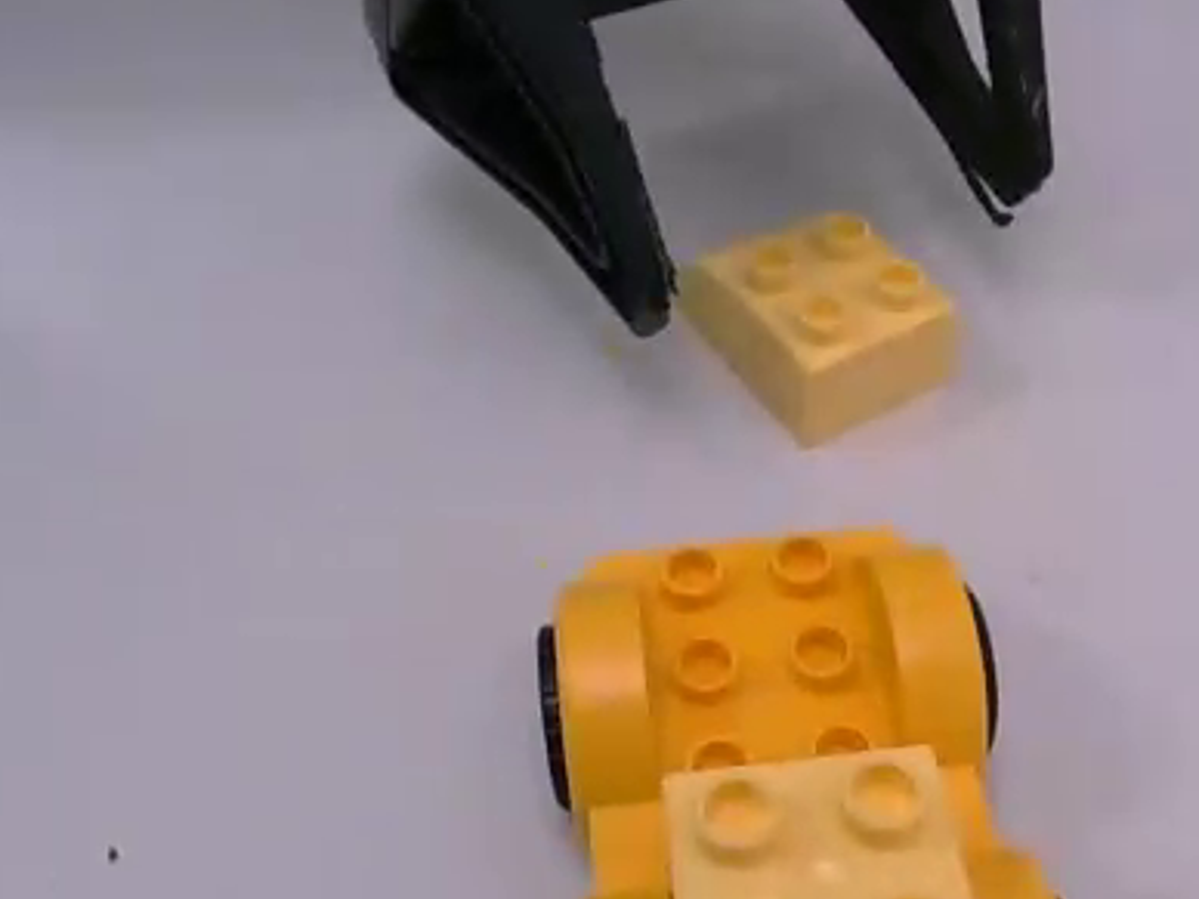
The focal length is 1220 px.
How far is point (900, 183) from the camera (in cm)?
27.0
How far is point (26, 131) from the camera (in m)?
0.29
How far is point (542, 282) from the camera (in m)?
0.25
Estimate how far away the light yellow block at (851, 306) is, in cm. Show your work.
Real size ≈ 3.9 cm
Opposite edges: (731, 365), (923, 272)
Size in pixels = √((923 − 731)² + (365 − 272)²) = 213 px
Distance = focal length × real size / size in pixels = 1220 × 3.9 / 213 = 22.3 cm
